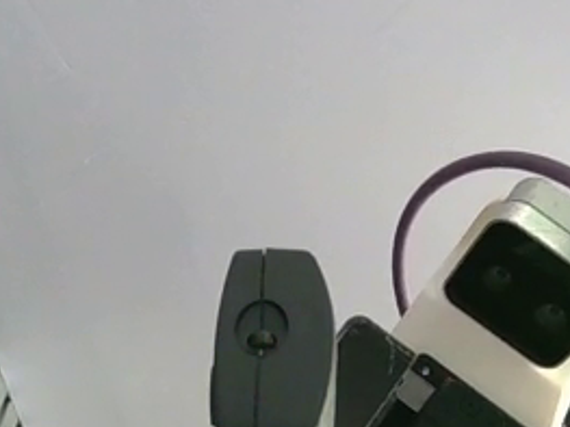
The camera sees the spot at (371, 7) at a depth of 0.70 m.
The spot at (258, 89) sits 0.71 m from the camera.
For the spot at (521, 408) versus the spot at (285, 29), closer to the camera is the spot at (521, 408).
